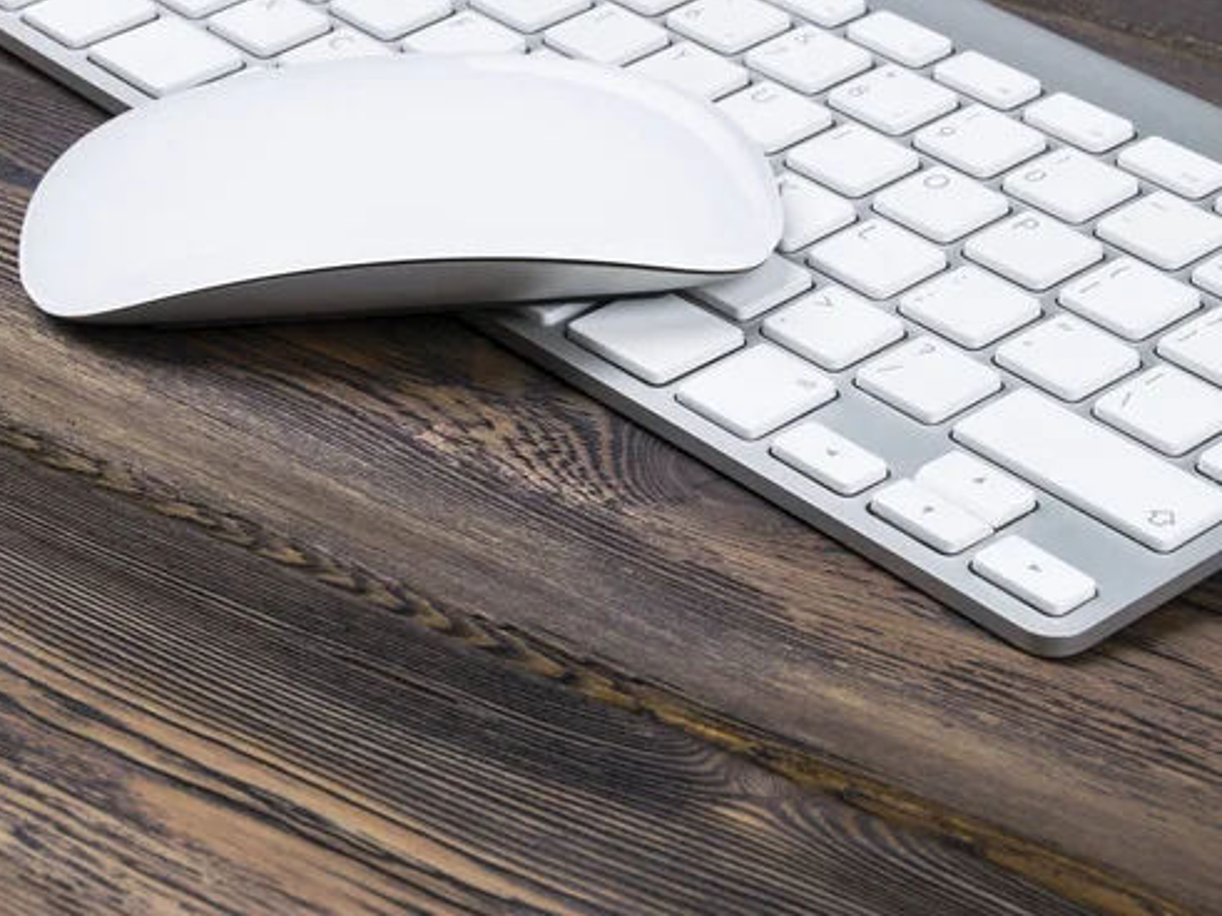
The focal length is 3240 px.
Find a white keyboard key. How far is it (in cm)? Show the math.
Location: (655, 337)
Edges: (568, 332), (742, 342)
Span in the image = sqrt((742 - 568)**2 + (342 - 332)**2) = 174 px
Actual span ~ 2.4 cm
Distance = focal length * actual span / span in the image = 3240 * 2.4 / 174 = 44.7 cm
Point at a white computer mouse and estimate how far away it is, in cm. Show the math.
Location: (394, 197)
Edges: (28, 220), (767, 168)
Span in the image = sqrt((767 - 28)**2 + (220 - 168)**2) = 741 px
Actual span ~ 10.1 cm
Distance = focal length * actual span / span in the image = 3240 * 10.1 / 741 = 44.2 cm
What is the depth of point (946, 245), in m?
0.458
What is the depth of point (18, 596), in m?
0.405
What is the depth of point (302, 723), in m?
0.388
